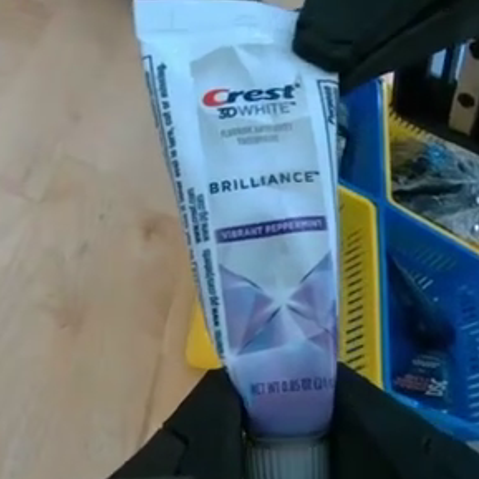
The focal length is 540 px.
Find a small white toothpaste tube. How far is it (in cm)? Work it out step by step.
Pixel: (242, 98)
Endpoints: (194, 279), (337, 246)
Span in the image = sqrt((337 - 194)^2 + (279 - 246)^2) = 147 px
Physical span: about 2.4 cm
Distance = focal length * physical span / span in the image = 540 * 2.4 / 147 = 8.8 cm
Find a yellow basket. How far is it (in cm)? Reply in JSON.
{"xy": [360, 299], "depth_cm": 34.5}
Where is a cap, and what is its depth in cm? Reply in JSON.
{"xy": [287, 463], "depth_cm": 8.9}
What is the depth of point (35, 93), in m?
0.35
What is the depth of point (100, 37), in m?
0.40
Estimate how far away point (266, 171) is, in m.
0.09
